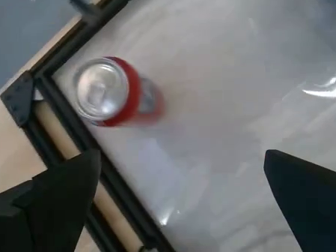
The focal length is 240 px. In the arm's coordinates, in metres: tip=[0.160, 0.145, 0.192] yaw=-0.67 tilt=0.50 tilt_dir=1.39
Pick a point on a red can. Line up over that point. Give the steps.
Red can: pixel (112, 92)
Going straight down, the gripper lands at: (214, 147)
Offset right in the picture ≈ -0.081 m
Offset up in the picture ≈ 0.053 m
Picture right, in the arm's axes = (cos(yaw), sin(yaw)) = (cos(-0.67), sin(-0.67)) = (0.784, -0.621)
Picture up, in the arm's axes = (-sin(yaw), cos(yaw)) = (0.621, 0.784)
Move = offset right × picture right + offset up × picture up = -0.081 × (0.784, -0.621) + 0.053 × (0.621, 0.784) = (-0.031, 0.092) m
New position = tip + move = (0.160, 0.145) + (-0.031, 0.092) = (0.129, 0.237) m
Length of the move = √((-0.031)² + 0.092²) = 0.097 m
Already lined up (within 0.02 m)? 0.097 ≥ 0.02, so no
